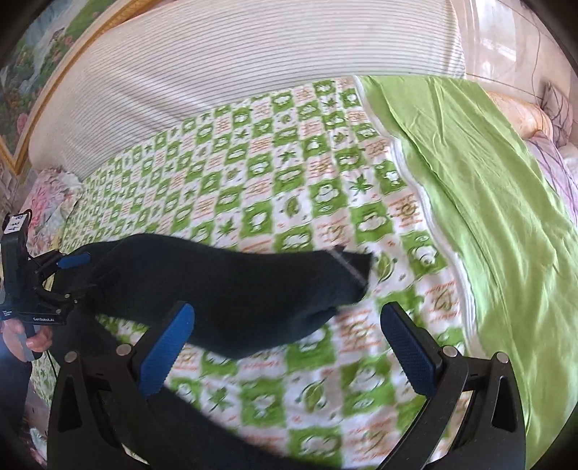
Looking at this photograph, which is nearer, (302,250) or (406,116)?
(302,250)

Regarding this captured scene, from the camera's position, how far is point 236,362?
0.553 feet

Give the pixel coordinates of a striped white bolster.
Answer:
(253,72)

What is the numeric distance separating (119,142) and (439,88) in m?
0.79

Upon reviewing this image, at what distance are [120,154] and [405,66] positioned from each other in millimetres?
747

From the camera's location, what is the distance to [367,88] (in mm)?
336

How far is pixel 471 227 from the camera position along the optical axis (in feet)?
0.57

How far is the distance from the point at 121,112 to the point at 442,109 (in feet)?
2.32

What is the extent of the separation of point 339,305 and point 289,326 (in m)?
0.04

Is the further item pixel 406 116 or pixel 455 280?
pixel 406 116

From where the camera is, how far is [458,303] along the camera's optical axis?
141mm

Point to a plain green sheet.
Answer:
(488, 188)

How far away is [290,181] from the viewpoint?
0.923 ft

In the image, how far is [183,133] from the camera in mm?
422

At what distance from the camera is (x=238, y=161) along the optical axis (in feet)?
1.12

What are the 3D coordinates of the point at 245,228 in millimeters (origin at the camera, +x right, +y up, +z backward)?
(-50, 11, -261)

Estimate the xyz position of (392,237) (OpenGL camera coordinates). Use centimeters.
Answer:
(10.0, 0.0, -19.7)

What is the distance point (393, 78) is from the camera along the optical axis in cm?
34.0

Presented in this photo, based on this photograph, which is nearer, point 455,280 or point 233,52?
point 455,280
